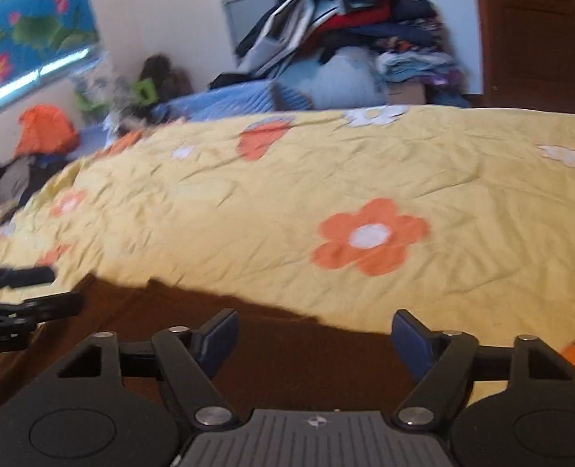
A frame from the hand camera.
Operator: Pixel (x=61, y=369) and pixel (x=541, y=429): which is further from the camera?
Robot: Pixel (x=61, y=369).
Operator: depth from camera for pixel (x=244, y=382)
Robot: Approximately 20.6 centimetres.
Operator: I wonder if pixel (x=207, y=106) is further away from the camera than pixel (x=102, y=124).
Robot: No.
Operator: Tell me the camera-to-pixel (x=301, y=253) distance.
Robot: Approximately 30.3 centimetres.
